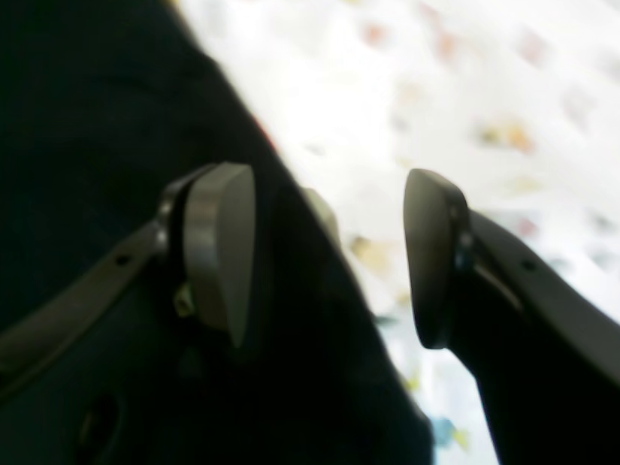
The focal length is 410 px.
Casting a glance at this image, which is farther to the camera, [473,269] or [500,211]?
[500,211]

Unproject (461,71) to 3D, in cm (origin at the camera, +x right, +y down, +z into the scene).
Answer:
(4.9, -5.2, 13.3)

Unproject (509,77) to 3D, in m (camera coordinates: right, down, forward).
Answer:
(0.064, -0.050, 0.130)

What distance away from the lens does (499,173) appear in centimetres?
13.5

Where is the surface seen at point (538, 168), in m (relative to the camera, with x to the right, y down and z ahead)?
(0.075, -0.021, 0.132)

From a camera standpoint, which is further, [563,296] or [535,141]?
[535,141]

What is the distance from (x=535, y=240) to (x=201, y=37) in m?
0.136

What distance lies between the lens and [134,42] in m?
0.142

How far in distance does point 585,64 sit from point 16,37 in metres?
0.191

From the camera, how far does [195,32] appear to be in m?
0.148

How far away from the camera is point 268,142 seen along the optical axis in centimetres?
14.6

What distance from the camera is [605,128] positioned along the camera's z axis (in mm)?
126

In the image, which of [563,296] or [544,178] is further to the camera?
[544,178]

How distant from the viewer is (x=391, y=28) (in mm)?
136

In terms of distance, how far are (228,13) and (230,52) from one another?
0.014m

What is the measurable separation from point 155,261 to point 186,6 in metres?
0.110

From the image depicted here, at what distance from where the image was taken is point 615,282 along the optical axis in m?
0.132

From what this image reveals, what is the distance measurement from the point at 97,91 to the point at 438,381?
0.159 meters

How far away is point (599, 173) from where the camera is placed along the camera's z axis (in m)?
0.128

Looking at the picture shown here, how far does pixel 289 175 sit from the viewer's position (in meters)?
0.146

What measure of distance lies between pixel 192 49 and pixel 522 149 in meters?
0.117
